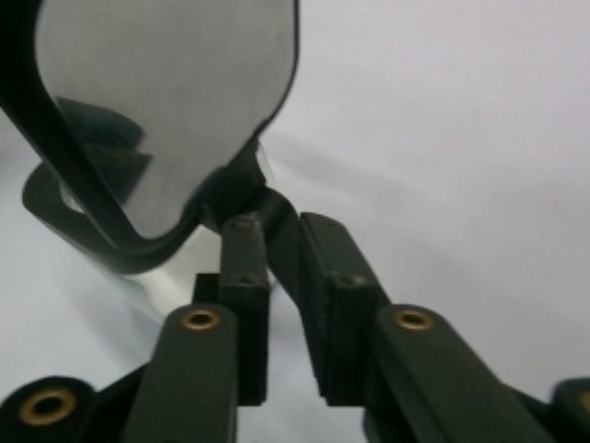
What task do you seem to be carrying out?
I seem to be gripping a dark-framed object that looks like a pair of glasses, to pick it up or put it down.
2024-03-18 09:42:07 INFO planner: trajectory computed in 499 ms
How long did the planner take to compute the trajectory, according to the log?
The planner took 499 ms to compute the trajectory.
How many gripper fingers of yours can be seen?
Two
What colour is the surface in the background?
The surface in the background is white or very pale grey.
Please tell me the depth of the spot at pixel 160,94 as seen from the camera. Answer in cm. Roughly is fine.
8 centimeters
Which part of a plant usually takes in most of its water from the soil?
The roots usually take in most of a plant's water from the soil.
